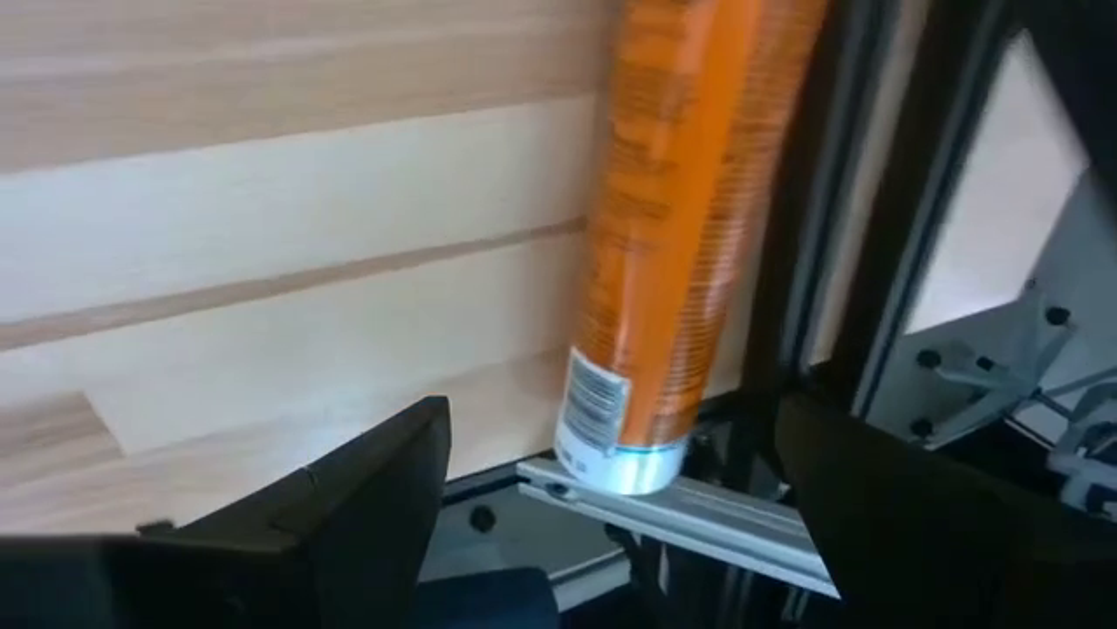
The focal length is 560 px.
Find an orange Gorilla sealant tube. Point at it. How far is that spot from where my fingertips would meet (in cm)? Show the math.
Where the fingertips would meet: pixel (613, 406), depth ≈ 10.9 cm
Orange Gorilla sealant tube: pixel (711, 53), depth ≈ 13.4 cm
Ahead = object depth - fingertip depth = 13.4 - 10.9 = 2.5 cm
Right of the fingertips ≈ 2.6 cm
Down from the fingertips ≈ -8.0 cm
Distance = √(ahead² + right² + down²) = √(2.5² + 2.6² + (-8.0)²) = 8.8 cm
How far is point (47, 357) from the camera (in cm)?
15.8
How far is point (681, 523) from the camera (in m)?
0.232
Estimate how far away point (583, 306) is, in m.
0.186
